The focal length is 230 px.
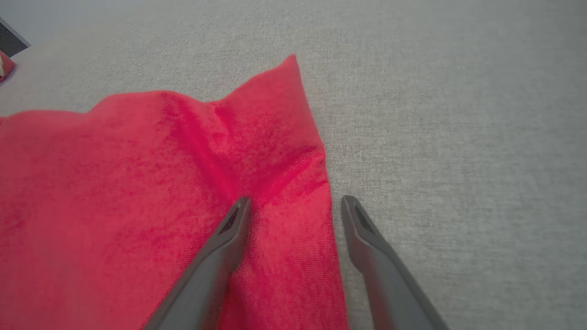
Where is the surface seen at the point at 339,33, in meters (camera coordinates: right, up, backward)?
(0.028, 0.093, -0.139)

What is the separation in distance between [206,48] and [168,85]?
1.57 inches

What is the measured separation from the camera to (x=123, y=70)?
0.590 feet

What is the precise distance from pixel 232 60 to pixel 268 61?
27 millimetres

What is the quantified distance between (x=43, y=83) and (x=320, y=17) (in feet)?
0.86

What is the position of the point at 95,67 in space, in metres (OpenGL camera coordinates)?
(-0.180, 0.105, -0.197)

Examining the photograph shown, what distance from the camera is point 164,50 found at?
17.9 centimetres

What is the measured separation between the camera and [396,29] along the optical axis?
0.13 metres

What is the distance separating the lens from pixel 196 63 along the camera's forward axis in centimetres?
15.5

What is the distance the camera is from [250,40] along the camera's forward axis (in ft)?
0.51

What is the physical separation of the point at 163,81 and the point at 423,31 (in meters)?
0.17

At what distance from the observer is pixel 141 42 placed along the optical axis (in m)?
0.20

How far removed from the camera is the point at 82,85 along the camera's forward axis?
0.18 metres

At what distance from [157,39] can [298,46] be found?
0.14m

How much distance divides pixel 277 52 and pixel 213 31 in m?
0.07

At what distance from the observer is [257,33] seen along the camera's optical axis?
158mm

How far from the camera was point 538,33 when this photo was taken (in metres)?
0.11

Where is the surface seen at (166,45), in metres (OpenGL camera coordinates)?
(-0.105, 0.113, -0.183)
